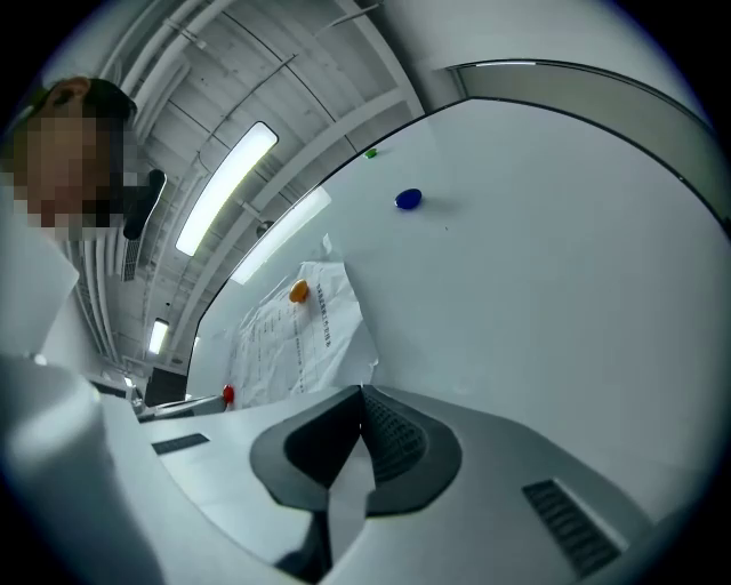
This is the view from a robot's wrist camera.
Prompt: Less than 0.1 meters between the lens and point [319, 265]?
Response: no

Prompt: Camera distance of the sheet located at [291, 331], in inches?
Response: 6.8 inches

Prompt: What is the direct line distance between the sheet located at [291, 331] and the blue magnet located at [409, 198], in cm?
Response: 18.9 centimeters

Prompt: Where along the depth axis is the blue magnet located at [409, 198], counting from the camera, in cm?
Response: 16.6 centimeters

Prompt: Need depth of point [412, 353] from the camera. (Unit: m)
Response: 0.105 meters

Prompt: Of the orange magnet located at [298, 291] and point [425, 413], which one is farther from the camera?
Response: the orange magnet located at [298, 291]

